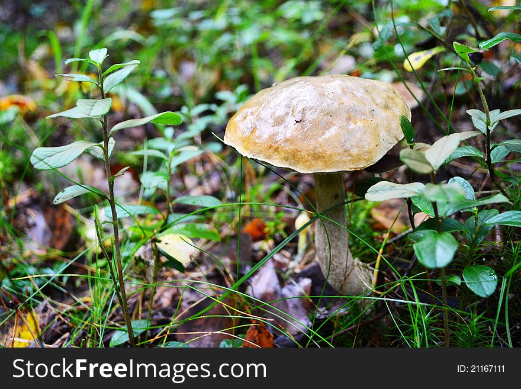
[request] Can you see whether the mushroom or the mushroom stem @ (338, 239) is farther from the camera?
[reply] The mushroom stem.
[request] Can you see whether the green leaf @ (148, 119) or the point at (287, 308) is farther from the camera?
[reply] The point at (287, 308).
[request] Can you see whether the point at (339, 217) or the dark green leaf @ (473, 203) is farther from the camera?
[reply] The point at (339, 217).
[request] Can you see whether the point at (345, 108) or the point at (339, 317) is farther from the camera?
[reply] The point at (339, 317).
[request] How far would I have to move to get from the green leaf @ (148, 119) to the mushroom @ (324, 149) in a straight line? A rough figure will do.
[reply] 80 millimetres.
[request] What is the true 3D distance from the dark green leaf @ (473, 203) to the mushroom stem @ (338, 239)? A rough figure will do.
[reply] 106 millimetres.
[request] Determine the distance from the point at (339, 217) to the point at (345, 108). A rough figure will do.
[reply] 74 millimetres.
